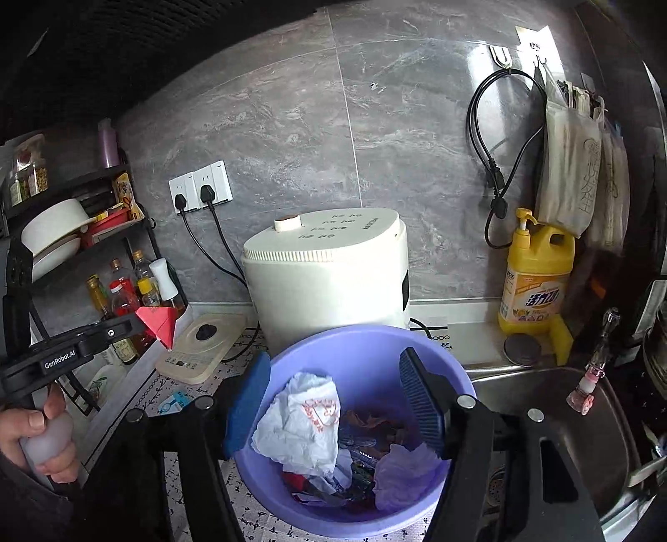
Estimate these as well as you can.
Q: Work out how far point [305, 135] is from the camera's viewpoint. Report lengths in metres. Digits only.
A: 0.398
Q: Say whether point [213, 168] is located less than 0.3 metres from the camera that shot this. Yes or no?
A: no
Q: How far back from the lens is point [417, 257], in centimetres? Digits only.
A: 46.4
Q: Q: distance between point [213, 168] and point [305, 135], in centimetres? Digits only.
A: 20.6
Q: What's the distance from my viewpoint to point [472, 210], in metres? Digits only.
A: 0.396
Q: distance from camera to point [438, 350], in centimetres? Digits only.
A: 20.5
